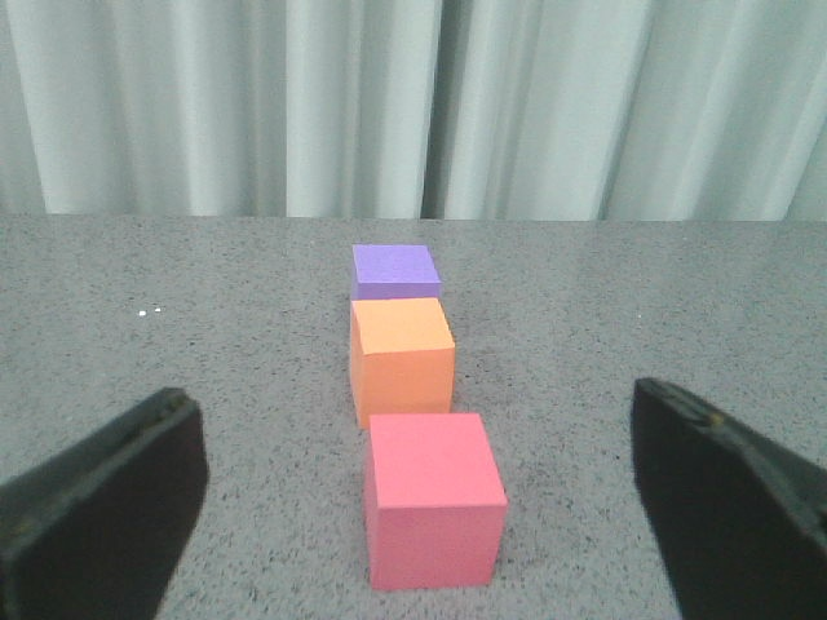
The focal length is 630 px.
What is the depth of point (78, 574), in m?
0.069
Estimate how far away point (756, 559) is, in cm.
7.3
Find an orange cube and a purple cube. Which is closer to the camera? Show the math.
Orange cube: at (401, 336), depth: about 39.6 cm
Purple cube: at (389, 271), depth: about 46.9 cm
Comparison: 39.6 < 46.9
Answer: orange cube
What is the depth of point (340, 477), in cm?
37.2
